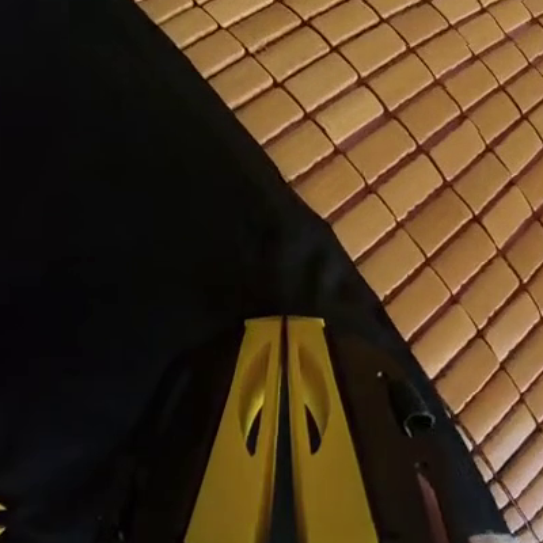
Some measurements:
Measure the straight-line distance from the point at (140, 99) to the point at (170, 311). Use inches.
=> 4.2 inches
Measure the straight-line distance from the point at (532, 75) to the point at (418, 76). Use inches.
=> 3.5 inches
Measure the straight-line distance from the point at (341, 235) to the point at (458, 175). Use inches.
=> 3.0 inches
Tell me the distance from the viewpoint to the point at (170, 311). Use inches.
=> 6.6 inches
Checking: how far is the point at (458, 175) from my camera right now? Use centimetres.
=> 18.8 centimetres
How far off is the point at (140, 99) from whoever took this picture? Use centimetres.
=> 17.7 centimetres
